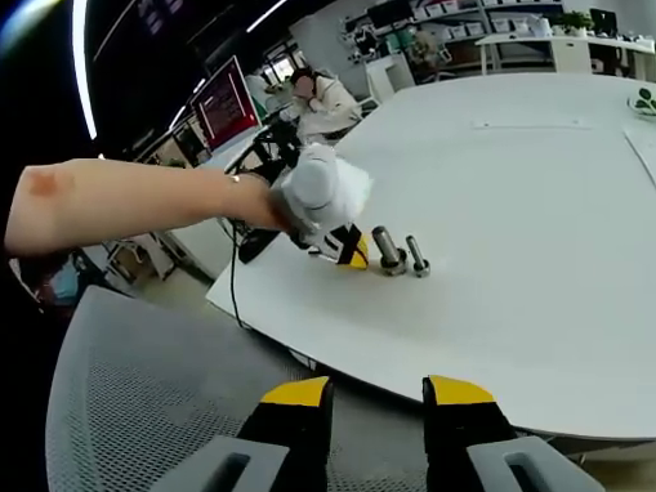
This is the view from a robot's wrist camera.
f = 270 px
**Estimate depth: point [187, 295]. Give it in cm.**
275.1 centimeters

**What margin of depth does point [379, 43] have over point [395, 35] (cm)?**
59.2 centimeters

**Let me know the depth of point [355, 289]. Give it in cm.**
36.4 centimeters

